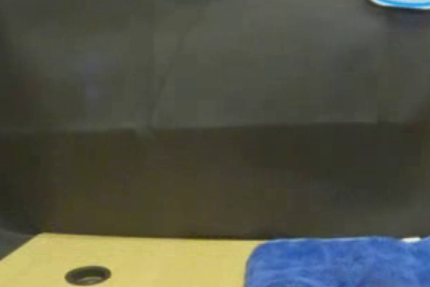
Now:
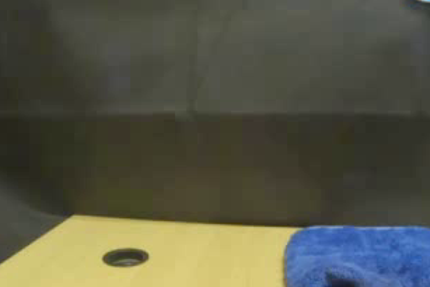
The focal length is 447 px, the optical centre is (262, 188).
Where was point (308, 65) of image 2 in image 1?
[266, 75]
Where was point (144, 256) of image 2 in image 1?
[107, 274]
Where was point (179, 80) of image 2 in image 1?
[137, 94]
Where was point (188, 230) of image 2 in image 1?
[150, 246]
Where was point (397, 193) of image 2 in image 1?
[362, 202]
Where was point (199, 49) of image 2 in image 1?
[156, 63]
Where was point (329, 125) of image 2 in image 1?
[289, 135]
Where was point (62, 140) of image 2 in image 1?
[24, 158]
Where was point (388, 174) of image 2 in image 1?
[352, 182]
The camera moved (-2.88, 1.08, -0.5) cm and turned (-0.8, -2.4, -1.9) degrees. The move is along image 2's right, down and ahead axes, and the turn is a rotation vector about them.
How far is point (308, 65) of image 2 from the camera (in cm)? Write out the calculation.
Same point in image 1: (266, 75)
Lens distortion: too large to triangulate
Estimated depth ≈ 60.6 cm
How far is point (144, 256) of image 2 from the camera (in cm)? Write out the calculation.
Same point in image 1: (107, 274)
Lens distortion: too large to triangulate
Estimated depth ≈ 54.0 cm
